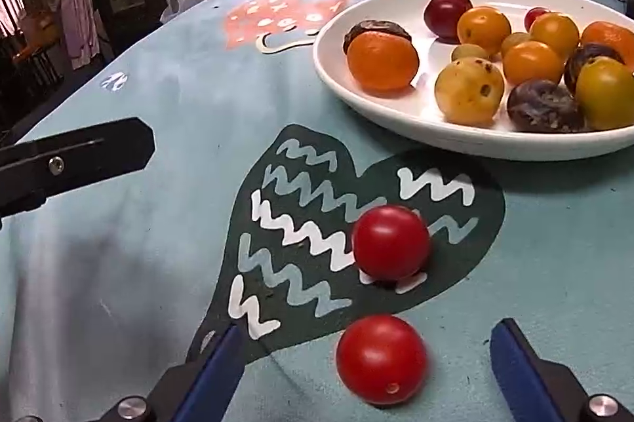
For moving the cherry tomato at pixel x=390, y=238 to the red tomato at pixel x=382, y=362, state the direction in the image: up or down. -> down
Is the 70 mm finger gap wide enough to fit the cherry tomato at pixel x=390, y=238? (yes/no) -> yes
